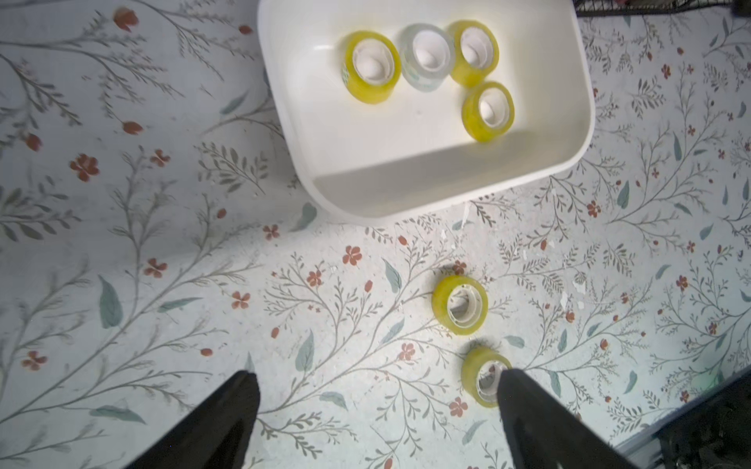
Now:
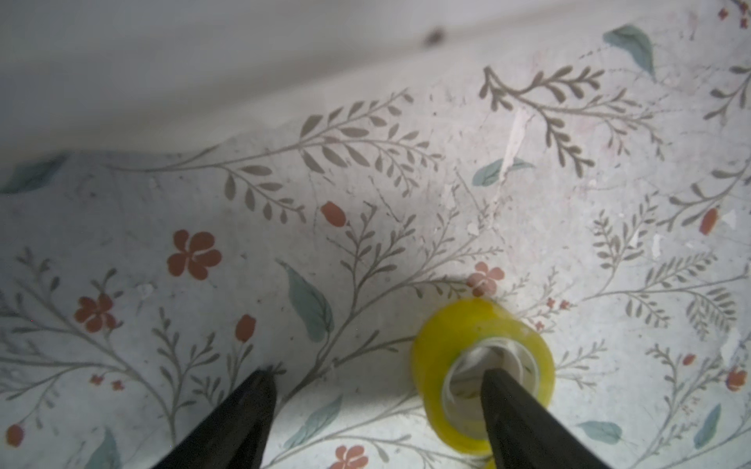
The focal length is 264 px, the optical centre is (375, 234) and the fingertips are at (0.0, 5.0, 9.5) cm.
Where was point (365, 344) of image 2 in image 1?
[413, 294]
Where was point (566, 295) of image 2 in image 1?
[491, 275]
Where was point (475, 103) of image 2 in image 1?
[453, 202]
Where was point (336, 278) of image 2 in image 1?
[403, 265]
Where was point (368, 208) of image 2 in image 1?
[414, 238]
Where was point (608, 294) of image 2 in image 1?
[508, 275]
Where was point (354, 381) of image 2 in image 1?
[409, 311]
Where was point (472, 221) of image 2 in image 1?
[453, 244]
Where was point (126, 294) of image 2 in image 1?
[326, 270]
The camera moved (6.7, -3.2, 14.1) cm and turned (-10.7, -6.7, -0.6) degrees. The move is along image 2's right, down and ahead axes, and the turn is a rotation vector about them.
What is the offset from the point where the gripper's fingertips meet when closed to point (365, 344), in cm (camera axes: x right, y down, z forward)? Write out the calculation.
Match in image 1: (413, 294)
Lens distortion: small
With the camera's turn undone = (413, 294) rotated by (10.7, 6.7, 0.6) degrees = (444, 245)
Disparity in y = 245 − 344 = -99 px
Pixels from centre = 245 − 234 = 11 px
Depth = (focal length × move down − pixels from centre × move ahead) ÷ disparity = (264 × (-3.2) − 11 × 14.1) ÷ (-99) = (-844.8 − 155.1) ÷ (-99) = -999.9 ÷ (-99) = 10.1 cm
Right of the camera ≈ -0.4 cm
Down from the camera ≈ 4.0 cm
From the fingertips = (right, down, depth) − fingertips = (-0.4, 4.0, 10.1) − (0.0, 5.0, 9.5) = (-0.4, -1.0, 0.6) cm
Would closing now pinch that exact spot? maybe
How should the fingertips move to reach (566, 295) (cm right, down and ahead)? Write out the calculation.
Match in image 1: (491, 275)
Lens distortion: small
With the camera's turn undone = (491, 275) rotated by (10.7, 6.7, 0.6) degrees = (528, 228)
Disparity in y = 228 − 295 = -67 px
Pixels from centre = 228 − 234 = -6 px
Depth = (focal length × move down − pixels from centre × move ahead) ÷ disparity = (264 × (-3.2) − (-6) × 14.1) ÷ (-67) = (-844.8 − (-84.6)) ÷ (-67) = -760.2 ÷ (-67) = 11.3 cm
Right of the camera = (x − centre x) × depth ÷ focal length = (566 − 375) × 11.3 ÷ 264 = 8.2 cm
Down from the camera = (y − centre y) × depth ÷ focal length = (295 − 234) × 11.3 ÷ 264 = 2.6 cm
From the fingertips = (right, down, depth) − fingertips = (8.2, 2.6, 11.3) − (0.0, 5.0, 9.5) = (8.2, -2.4, 1.8) cm
Would closing now pinch that exact spot? no
